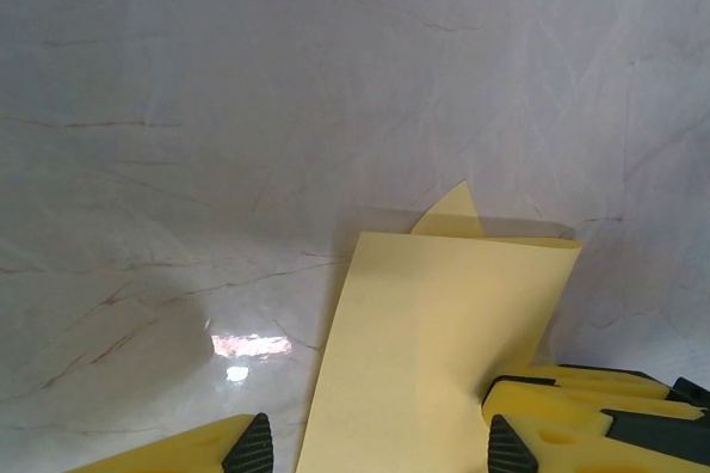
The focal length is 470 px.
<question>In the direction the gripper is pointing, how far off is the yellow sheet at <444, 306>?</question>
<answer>50 mm</answer>
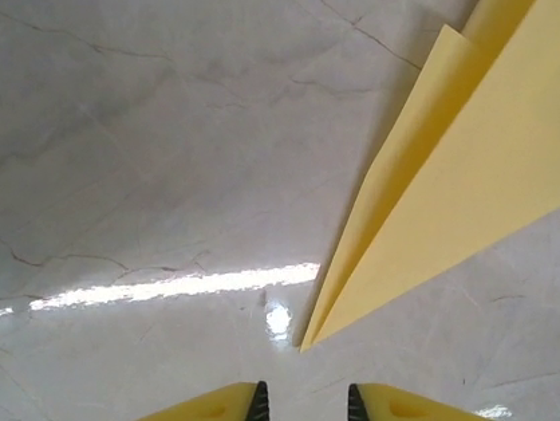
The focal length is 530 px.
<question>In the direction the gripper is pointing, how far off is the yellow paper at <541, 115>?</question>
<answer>99 mm</answer>
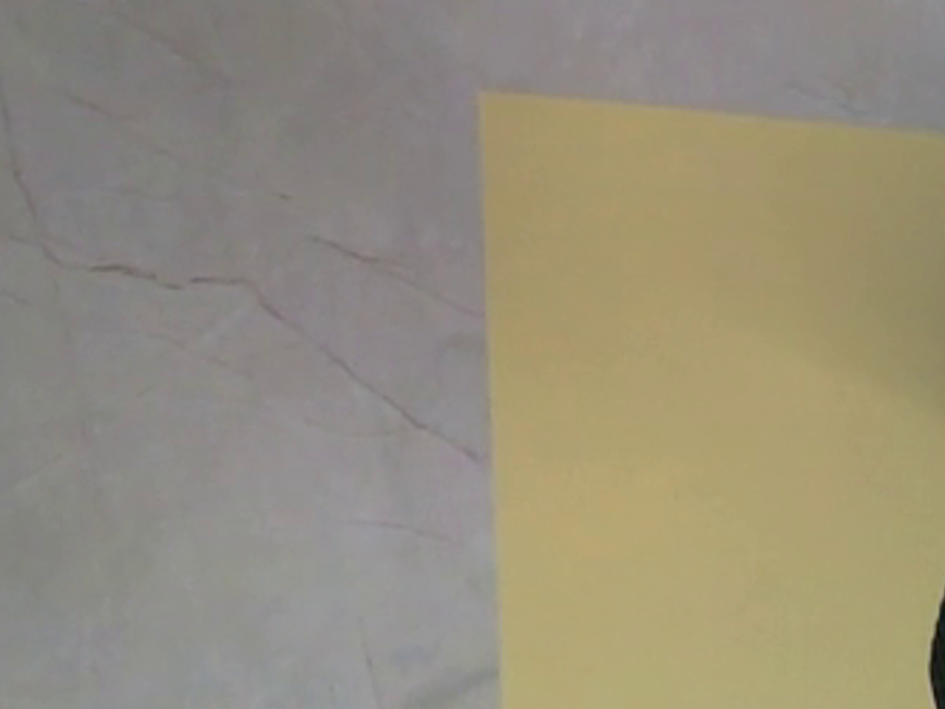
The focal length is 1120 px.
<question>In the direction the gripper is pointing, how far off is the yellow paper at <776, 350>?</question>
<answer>152 mm</answer>
